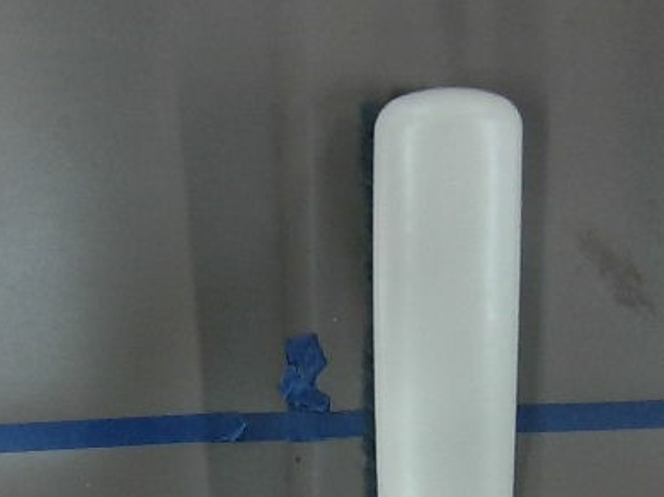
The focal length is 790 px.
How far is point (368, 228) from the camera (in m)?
0.25
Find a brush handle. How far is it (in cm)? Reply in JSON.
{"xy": [446, 157], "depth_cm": 19.6}
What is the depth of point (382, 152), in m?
0.20
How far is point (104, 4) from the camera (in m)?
0.24
